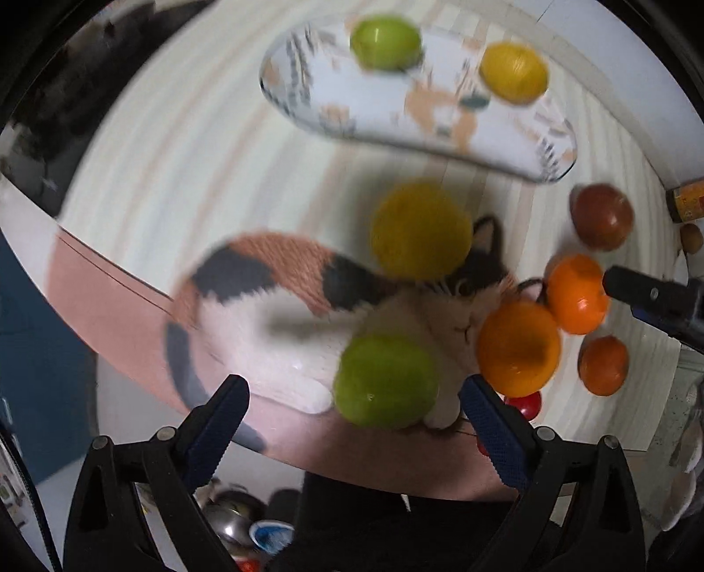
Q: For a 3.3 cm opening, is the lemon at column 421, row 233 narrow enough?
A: Nope.
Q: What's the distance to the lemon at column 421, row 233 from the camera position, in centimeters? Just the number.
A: 12.4
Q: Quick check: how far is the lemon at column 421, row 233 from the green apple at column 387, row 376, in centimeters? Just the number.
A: 7.0
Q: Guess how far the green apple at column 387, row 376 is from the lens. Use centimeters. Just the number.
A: 12.5
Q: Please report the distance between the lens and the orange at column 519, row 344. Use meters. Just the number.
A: 0.131
